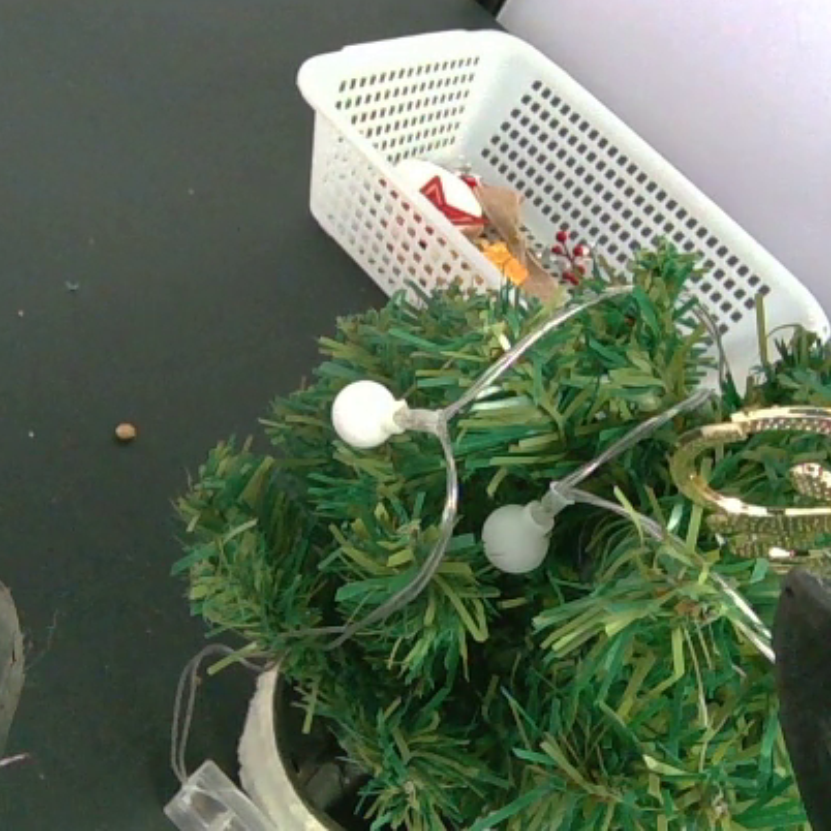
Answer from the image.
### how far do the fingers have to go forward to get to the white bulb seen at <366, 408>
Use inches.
3.4

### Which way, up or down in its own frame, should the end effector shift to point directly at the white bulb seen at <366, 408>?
down

